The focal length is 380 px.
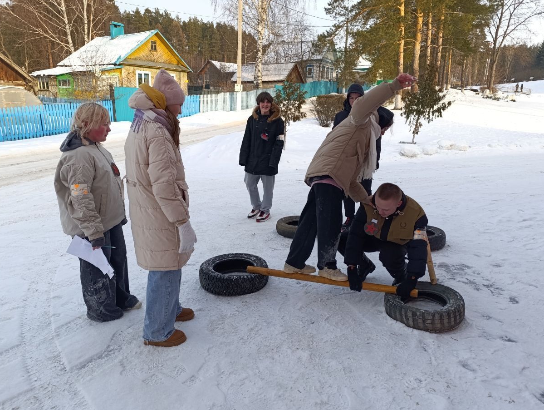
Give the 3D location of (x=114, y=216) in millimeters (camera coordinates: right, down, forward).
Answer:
(-1164, 84, 2806)

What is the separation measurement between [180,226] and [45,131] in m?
16.3

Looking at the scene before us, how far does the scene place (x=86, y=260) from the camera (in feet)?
8.78

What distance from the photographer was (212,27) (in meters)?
72.4

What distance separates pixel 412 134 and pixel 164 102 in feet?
45.5

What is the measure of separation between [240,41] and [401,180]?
63.0 feet

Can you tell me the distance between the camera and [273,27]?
26.8m

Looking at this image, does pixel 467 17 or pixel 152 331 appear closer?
pixel 152 331

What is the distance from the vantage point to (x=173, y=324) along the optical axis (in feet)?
8.76

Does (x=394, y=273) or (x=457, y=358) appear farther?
(x=394, y=273)

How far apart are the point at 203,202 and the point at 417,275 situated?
4.23m

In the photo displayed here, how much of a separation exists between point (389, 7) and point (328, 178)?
70.5 feet

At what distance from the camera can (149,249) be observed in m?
2.41

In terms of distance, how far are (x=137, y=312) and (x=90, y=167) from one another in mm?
1256

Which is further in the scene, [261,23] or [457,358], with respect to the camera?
[261,23]

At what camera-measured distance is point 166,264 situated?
95.4 inches

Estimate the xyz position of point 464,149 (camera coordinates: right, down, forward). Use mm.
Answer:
(5914, -1714, 11538)

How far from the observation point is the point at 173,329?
267 cm

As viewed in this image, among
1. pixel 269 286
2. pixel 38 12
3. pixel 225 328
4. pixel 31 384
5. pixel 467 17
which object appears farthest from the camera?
pixel 38 12

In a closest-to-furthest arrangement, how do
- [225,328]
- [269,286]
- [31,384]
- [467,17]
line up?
1. [31,384]
2. [225,328]
3. [269,286]
4. [467,17]

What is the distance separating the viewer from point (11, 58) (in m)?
37.6

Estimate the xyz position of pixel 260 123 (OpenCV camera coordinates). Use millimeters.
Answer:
(-162, -1122, 5226)

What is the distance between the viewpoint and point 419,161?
33.2ft
